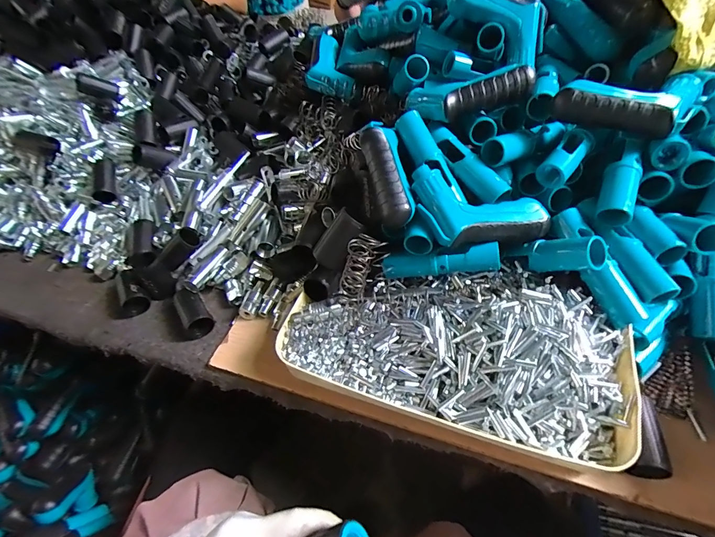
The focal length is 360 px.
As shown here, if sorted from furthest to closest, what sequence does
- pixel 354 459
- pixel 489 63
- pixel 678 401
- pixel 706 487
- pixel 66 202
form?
pixel 354 459
pixel 66 202
pixel 489 63
pixel 678 401
pixel 706 487

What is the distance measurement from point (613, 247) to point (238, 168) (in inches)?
20.07

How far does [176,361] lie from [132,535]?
0.229 metres

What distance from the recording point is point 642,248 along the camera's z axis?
334 millimetres

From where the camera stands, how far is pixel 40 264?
1.930 feet

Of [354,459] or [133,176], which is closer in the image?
[133,176]

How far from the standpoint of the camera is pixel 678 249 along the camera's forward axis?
32.8cm

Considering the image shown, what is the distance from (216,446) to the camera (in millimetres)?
650

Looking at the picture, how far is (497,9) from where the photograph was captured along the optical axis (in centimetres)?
40.8

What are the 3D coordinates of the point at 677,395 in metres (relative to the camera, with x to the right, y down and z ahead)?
(0.304, 0.120, 0.340)

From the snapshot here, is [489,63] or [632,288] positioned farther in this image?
[489,63]

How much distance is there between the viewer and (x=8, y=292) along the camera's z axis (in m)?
0.521

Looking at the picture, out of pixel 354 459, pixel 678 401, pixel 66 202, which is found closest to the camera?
pixel 678 401

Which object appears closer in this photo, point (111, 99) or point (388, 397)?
point (388, 397)

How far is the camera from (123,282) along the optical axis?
1.600 ft

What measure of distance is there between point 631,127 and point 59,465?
1.001 metres

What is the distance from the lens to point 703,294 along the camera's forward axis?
1.137 ft

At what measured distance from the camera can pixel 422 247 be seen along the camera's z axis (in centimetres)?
37.0

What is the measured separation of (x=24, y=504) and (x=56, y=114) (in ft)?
2.106

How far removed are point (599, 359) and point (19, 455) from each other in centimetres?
87.3

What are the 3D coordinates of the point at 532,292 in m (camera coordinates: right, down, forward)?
(0.168, 0.023, 0.344)

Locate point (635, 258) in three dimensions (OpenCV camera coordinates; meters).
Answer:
(0.260, -0.009, 0.334)

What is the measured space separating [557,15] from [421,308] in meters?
0.408
